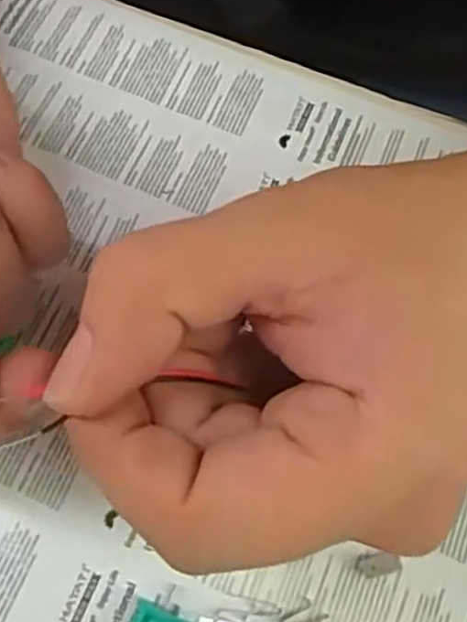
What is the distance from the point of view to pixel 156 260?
0.457 feet

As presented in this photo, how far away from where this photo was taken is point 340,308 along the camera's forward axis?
142mm

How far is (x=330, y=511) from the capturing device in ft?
0.425

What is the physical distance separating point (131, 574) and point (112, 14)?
0.198 meters

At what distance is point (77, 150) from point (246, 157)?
0.060 meters

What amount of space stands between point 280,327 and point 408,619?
0.368ft

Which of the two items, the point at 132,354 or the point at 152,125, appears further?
the point at 152,125

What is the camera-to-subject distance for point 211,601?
0.686ft

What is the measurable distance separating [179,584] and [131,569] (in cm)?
1.4

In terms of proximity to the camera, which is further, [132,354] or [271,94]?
[271,94]

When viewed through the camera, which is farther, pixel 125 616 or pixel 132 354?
pixel 125 616

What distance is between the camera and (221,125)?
26.0cm

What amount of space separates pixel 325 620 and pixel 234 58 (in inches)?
7.54

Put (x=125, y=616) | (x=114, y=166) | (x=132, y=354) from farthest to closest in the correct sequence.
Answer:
(x=114, y=166)
(x=125, y=616)
(x=132, y=354)

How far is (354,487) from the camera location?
0.417 ft

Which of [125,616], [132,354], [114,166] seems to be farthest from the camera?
[114,166]

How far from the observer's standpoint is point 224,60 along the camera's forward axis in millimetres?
268

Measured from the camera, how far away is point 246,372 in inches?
6.78

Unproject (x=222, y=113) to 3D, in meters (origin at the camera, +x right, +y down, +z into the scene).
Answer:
(-0.005, -0.072, 0.261)

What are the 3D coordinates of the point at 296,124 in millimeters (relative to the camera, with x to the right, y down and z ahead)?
(22, -68, 261)

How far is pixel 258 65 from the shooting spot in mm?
268

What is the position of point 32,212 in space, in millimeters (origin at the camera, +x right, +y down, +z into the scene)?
(-52, -26, 184)

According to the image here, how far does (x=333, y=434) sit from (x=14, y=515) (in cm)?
12.2
